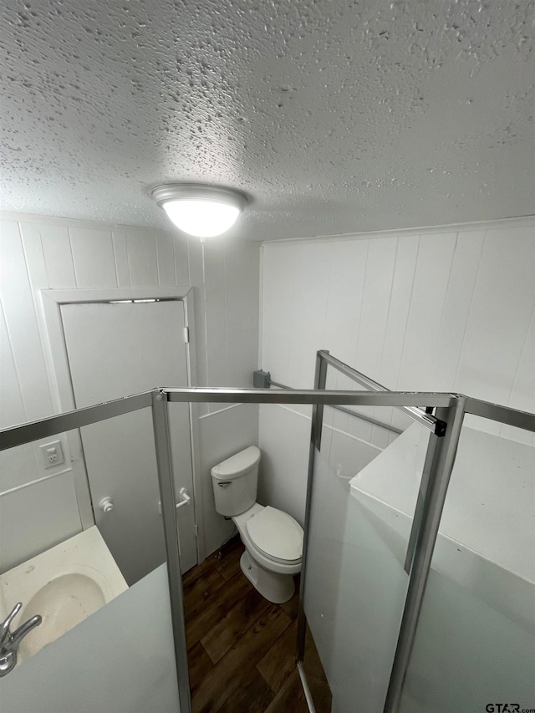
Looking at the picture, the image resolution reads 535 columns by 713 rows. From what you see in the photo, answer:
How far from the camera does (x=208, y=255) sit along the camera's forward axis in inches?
65.0

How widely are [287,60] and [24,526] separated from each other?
1.74 meters

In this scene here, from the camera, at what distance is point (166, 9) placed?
22cm

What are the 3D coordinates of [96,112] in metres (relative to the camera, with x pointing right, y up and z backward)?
(-0.21, 0.30, -0.37)

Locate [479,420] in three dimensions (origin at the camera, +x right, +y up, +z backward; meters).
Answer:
(0.83, -0.25, -1.16)

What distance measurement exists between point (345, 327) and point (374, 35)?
4.52ft

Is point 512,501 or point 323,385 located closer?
point 512,501

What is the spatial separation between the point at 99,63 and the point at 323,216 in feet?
2.85

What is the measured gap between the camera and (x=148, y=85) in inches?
12.4

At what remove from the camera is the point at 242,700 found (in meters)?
1.38

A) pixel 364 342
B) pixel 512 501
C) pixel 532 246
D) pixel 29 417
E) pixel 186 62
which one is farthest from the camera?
pixel 364 342

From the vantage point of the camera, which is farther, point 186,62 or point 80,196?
point 80,196

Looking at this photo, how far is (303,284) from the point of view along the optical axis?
5.66 feet

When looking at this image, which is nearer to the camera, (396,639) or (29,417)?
(396,639)

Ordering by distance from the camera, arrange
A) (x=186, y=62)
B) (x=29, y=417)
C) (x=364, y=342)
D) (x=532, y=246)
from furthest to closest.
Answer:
(x=364, y=342) → (x=29, y=417) → (x=532, y=246) → (x=186, y=62)

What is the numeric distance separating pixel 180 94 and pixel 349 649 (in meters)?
1.59

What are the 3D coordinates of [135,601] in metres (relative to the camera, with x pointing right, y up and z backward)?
(-0.34, -0.64, -0.77)

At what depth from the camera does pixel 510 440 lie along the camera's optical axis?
42.8 inches

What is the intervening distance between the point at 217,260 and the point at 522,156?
4.63ft

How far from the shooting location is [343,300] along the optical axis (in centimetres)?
157

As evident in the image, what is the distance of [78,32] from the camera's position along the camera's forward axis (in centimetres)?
24

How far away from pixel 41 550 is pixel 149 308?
3.86 ft

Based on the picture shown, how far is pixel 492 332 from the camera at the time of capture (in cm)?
111
